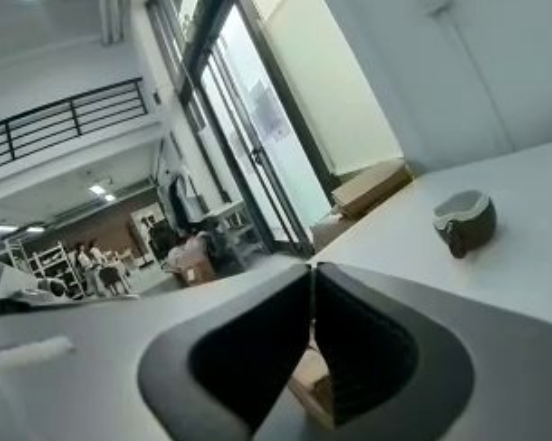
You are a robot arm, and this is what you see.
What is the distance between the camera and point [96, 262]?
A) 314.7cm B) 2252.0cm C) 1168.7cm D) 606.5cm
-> D
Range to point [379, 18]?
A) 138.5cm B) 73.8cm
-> B
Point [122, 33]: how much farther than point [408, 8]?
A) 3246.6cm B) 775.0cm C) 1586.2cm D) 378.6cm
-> D
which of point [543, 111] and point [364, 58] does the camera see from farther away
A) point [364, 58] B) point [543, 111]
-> A
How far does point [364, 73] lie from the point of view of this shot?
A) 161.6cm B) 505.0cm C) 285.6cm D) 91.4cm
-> D
